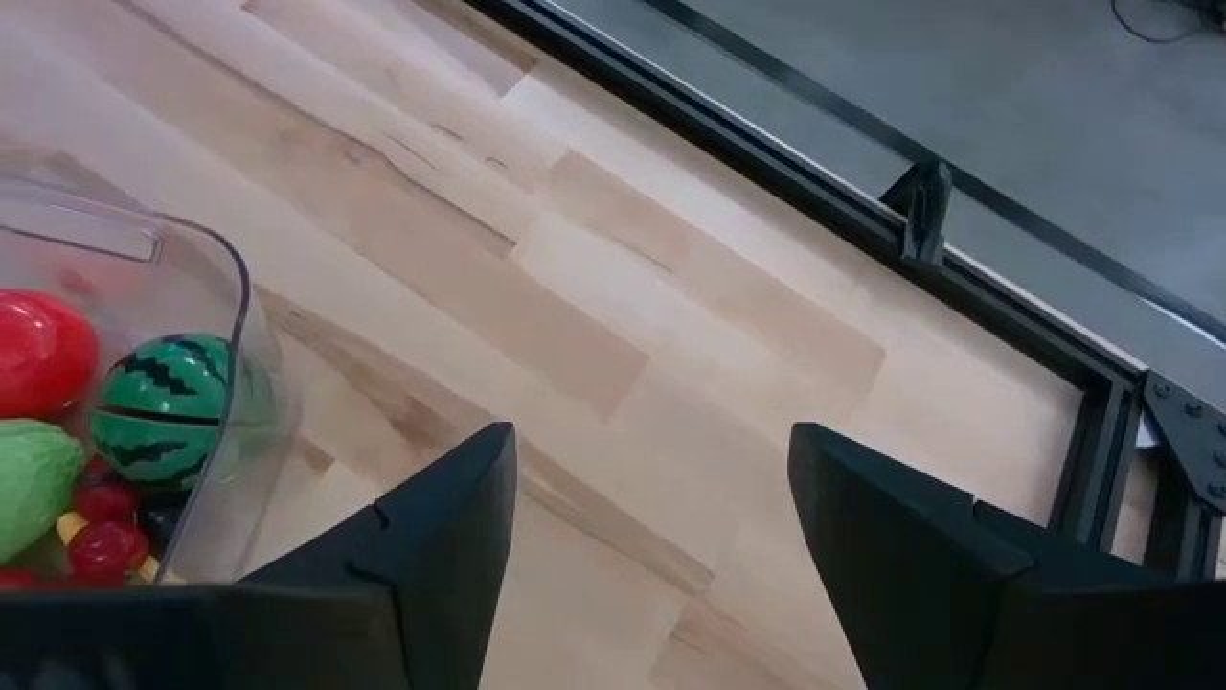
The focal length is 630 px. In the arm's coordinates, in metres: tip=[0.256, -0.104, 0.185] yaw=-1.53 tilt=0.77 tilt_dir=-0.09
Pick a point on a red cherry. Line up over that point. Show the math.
Red cherry: pixel (108, 547)
Going straight down, the gripper lands at: (580, 546)
Gap right in the image ≈ -0.176 m
Gap up in the image ≈ -0.007 m
Image right, in the arm's axes = (cos(yaw), sin(yaw)) = (cos(-1.53), sin(-1.53)) = (0.041, -0.999)
Image up, in the arm's axes = (-sin(yaw), cos(yaw)) = (0.999, 0.041)
Move = gap right × image right + gap up × image up = -0.176 × (0.041, -0.999) + (-0.007) × (0.999, 0.041) = (-0.014, 0.176) m
Target = tip + move = (0.256, -0.104) + (-0.014, 0.176) = (0.242, 0.072) m
Distance to move = √((-0.014)² + 0.176²) = 0.177 m
Already lined up (within 0.02 m)? 0.177 ≥ 0.02, so no
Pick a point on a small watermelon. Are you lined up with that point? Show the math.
Small watermelon: pixel (156, 424)
Going straight down, the gripper lands at: (580, 546)
Gap right in the image ≈ -0.161 m
Gap up in the image ≈ 0.034 m
Image right, in the arm's axes = (cos(yaw), sin(yaw)) = (cos(-1.53), sin(-1.53)) = (0.041, -0.999)
Image up, in the arm's axes = (-sin(yaw), cos(yaw)) = (0.999, 0.041)
Move = gap right × image right + gap up × image up = -0.161 × (0.041, -0.999) + 0.034 × (0.999, 0.041) = (0.027, 0.162) m
Target = tip + move = (0.256, -0.104) + (0.027, 0.162) = (0.283, 0.058) m
Distance to move = √(0.027² + 0.162²) = 0.164 m
Lined up (within 0.02 m)? 0.164 ≥ 0.02, so no
